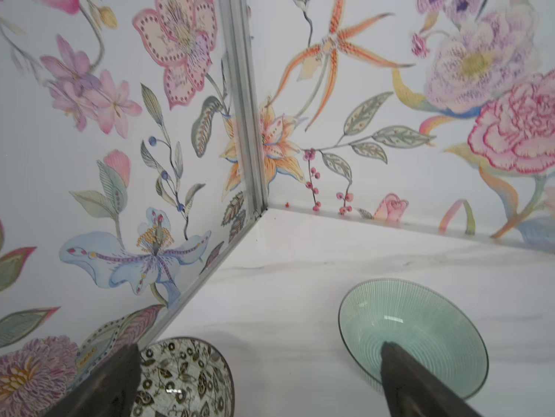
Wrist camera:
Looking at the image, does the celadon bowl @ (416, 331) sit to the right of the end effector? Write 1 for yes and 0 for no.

1

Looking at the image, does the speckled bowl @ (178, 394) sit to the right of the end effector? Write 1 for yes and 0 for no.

0

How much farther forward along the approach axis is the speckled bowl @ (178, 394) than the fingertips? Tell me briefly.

Estimated 8.2 cm.

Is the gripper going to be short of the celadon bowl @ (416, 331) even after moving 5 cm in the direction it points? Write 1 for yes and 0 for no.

1

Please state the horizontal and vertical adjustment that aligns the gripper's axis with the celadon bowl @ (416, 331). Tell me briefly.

It's 16.0 cm to the right and 12.2 cm down.

